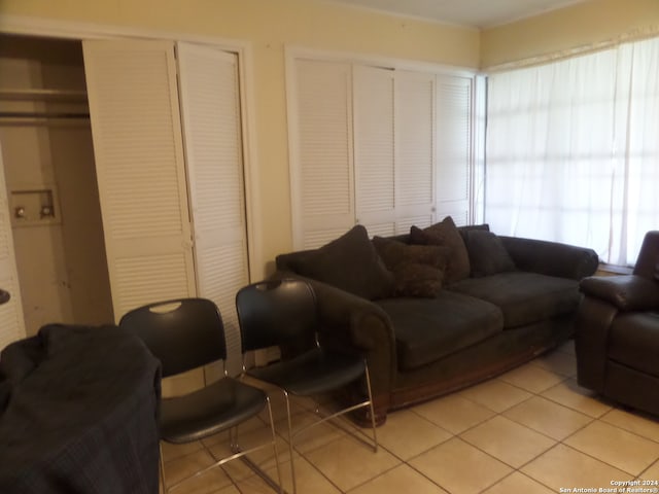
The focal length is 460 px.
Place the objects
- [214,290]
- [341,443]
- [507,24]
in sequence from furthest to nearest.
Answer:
[507,24] → [214,290] → [341,443]

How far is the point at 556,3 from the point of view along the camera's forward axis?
365 cm

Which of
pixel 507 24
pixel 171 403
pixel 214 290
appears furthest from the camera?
pixel 507 24

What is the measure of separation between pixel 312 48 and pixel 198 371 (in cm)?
237

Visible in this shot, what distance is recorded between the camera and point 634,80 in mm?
3318

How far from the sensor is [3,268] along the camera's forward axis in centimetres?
244

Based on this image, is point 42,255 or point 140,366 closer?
point 140,366

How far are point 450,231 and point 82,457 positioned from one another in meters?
3.21

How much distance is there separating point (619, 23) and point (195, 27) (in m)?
3.00

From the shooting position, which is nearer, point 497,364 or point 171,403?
point 171,403

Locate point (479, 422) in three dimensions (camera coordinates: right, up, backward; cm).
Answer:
(83, -97, -257)

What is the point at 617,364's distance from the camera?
8.53 feet

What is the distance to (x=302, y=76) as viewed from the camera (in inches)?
132

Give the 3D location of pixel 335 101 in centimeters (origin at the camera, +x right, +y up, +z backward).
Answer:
(4, 110, -352)

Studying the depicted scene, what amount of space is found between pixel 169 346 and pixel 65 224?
1718mm

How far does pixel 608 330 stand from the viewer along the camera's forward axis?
2.63m

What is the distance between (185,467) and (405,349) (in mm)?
1255

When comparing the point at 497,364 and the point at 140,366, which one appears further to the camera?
the point at 497,364

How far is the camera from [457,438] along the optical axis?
95.3 inches

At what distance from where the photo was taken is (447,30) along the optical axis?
408 centimetres

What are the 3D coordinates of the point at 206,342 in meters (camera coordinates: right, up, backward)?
(-0.58, -0.45, -2.21)

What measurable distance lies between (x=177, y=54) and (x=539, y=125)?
9.69ft

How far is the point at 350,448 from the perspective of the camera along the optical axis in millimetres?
2379
